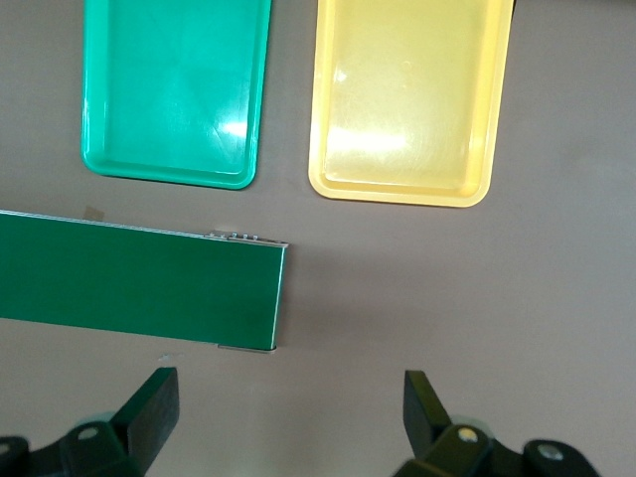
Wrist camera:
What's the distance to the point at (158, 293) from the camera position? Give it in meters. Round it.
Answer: about 0.53 m
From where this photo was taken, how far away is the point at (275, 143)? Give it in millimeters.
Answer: about 575 mm
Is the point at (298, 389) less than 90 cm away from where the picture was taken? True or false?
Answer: true
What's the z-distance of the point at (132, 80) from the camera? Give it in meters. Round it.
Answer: about 0.56 m
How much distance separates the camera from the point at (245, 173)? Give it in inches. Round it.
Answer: about 22 in
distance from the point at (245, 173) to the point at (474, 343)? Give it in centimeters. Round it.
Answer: about 45 cm
